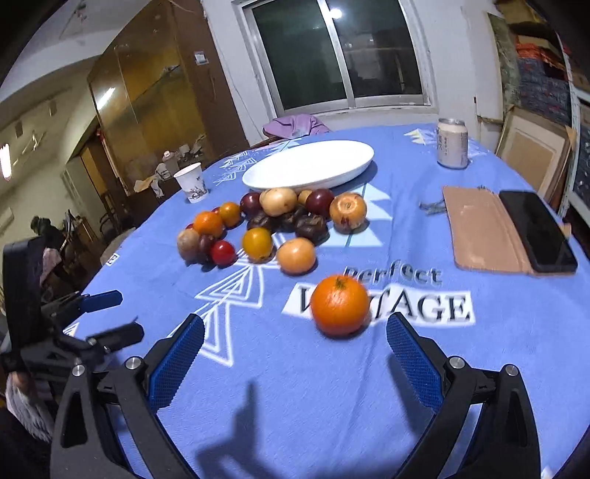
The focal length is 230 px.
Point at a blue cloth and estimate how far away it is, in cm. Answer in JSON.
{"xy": [273, 398], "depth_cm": 13.8}
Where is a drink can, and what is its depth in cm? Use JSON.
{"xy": [451, 132], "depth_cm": 28.4}
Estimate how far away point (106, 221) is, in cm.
166.4
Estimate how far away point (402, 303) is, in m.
0.17
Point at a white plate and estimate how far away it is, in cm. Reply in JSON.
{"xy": [316, 165], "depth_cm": 45.3}
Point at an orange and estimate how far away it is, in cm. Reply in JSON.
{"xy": [339, 303], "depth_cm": 15.0}
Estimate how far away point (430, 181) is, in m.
0.31
